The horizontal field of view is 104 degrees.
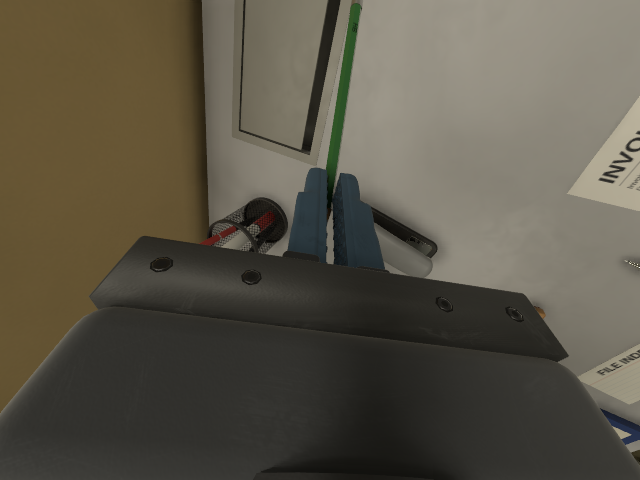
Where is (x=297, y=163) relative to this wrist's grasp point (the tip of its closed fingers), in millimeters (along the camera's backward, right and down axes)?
(-212, -39, -78)

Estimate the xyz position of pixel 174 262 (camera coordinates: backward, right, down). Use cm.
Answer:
(-5.9, -3.5, 0.5)

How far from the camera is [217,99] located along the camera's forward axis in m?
0.357

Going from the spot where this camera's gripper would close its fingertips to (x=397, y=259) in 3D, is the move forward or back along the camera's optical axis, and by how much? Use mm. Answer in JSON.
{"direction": "forward", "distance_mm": 163}

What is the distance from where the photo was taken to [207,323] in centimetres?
5.0

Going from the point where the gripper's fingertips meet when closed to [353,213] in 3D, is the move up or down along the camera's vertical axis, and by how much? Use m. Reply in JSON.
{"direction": "down", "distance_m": 0.021}

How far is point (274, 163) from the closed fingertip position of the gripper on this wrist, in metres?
0.251

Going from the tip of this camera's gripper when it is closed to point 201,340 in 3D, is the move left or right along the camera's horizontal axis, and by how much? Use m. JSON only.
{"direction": "left", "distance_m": 0.028}

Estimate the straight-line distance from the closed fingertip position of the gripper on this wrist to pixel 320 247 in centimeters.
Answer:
6.7

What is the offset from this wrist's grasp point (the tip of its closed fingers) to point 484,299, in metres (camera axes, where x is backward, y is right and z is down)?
(0.079, 0.040, 0.049)

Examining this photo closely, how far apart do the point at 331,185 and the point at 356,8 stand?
0.389ft

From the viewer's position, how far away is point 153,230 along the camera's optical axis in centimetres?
38.7

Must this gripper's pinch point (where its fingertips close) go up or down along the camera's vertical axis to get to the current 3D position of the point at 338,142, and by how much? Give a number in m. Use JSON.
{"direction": "up", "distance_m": 0.027}

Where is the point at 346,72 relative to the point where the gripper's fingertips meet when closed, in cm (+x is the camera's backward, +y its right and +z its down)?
(-0.7, 1.1, -7.3)

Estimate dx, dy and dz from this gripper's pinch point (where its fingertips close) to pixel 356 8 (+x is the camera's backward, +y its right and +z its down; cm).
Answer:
(-1.2, 1.8, -11.7)

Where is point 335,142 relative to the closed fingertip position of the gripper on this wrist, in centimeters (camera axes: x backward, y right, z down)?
(-0.3, 0.3, -2.7)

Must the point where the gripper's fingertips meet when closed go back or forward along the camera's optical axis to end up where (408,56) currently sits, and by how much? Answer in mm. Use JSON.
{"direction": "forward", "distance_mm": 112}

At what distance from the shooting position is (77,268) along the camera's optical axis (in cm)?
30.3
